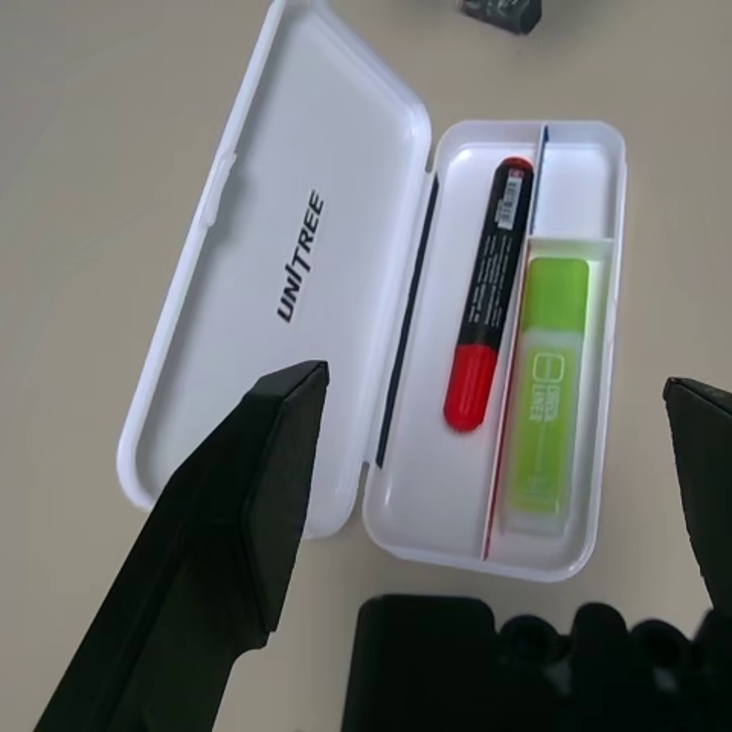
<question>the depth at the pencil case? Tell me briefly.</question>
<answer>8.1 in.</answer>
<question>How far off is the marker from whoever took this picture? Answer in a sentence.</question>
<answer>I'd say 9.8 in.</answer>
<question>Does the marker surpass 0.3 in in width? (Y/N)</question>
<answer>Y</answer>
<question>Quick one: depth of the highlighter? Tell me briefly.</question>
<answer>9.2 in, roughly.</answer>
